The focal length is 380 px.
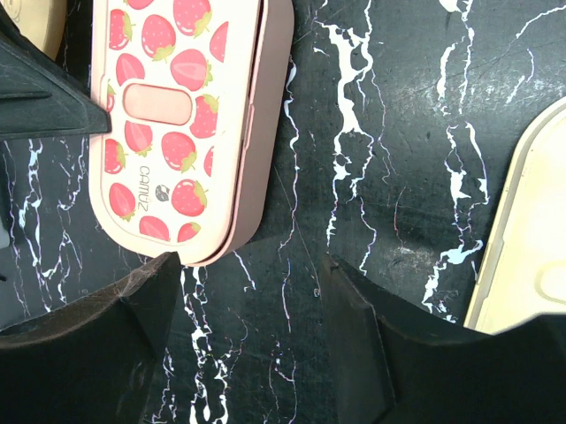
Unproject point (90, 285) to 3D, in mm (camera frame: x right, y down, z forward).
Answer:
(-186, 71, 360)

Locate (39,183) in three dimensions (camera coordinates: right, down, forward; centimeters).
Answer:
(-24.3, -2.9, 36.9)

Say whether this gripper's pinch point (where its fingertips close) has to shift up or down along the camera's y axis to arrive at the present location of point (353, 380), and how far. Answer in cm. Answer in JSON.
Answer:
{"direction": "down", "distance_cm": 2.3}

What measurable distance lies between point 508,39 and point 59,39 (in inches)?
12.61

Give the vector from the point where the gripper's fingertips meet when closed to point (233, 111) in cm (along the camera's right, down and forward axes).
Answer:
(-1.3, -7.2, 5.5)

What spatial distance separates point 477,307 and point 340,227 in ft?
0.284

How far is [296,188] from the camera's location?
25.1cm

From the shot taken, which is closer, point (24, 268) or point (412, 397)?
point (412, 397)

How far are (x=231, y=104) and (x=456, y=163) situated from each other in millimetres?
124

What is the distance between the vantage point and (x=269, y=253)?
26.8 cm

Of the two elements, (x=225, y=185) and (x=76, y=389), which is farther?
(x=225, y=185)

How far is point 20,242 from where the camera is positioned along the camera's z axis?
401mm

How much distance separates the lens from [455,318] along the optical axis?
22.1 cm

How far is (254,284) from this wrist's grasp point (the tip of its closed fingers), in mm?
134

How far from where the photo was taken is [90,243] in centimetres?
35.0

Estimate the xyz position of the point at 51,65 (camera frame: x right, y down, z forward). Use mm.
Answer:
(-139, -88, 223)

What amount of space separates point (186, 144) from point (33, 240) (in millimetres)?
280

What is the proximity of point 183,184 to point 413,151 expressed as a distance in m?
0.132

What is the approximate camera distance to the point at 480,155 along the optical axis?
20.3cm

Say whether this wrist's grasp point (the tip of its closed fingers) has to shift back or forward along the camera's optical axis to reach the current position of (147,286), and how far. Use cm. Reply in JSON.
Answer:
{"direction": "back", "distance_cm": 4.2}

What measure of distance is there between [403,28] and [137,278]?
0.188 m

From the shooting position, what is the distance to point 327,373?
0.866 ft

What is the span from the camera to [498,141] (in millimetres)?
199

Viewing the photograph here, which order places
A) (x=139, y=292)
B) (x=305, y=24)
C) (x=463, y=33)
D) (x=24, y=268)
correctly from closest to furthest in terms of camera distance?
(x=139, y=292), (x=463, y=33), (x=305, y=24), (x=24, y=268)

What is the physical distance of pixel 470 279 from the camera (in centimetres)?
21.5

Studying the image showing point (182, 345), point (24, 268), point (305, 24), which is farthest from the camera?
point (24, 268)
